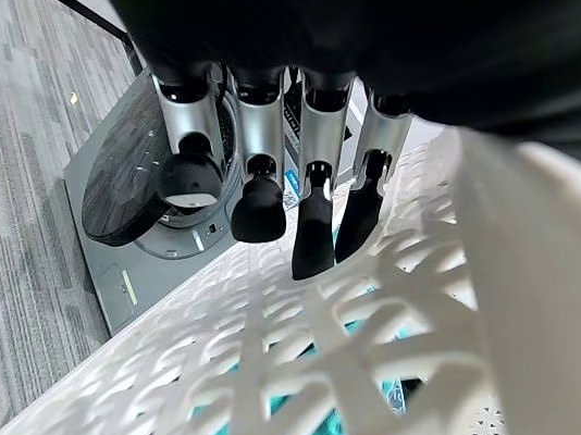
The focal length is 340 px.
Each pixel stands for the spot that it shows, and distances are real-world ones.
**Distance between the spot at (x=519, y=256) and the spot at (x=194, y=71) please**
Around 8.1cm.

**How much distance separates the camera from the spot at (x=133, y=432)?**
Around 10.6cm.

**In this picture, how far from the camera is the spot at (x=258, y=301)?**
Around 15.0cm.

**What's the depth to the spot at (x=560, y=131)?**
Around 6.9cm.

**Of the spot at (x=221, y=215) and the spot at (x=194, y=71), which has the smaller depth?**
The spot at (x=194, y=71).

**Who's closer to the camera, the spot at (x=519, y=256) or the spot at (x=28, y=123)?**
The spot at (x=519, y=256).

